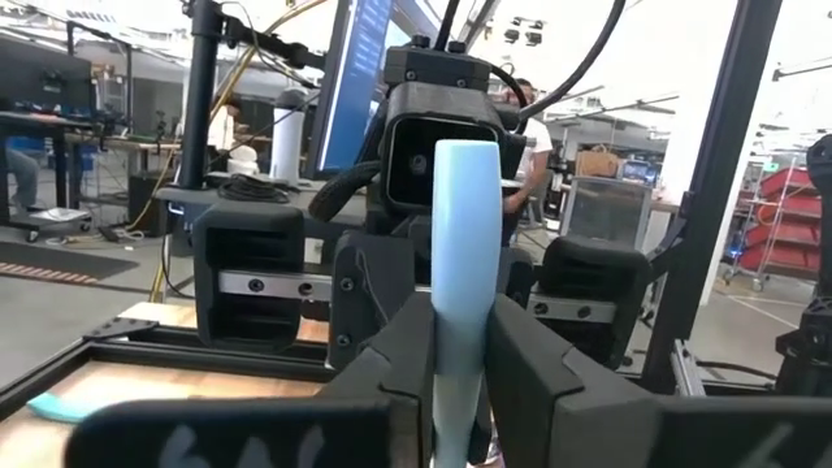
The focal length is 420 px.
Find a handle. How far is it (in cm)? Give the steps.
Location: (464, 234)
Opposite edges: (431, 303), (491, 304)
Span in pixels = √((491 − 431)² + (304 − 303)²) = 60 px
Actual span ≈ 1.3 cm
Distance = focal length × actual span ÷ span in pixels = 420 × 1.3 ÷ 60 = 9.1 cm
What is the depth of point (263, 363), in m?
0.522
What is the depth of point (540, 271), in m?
0.190
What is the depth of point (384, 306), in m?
0.147
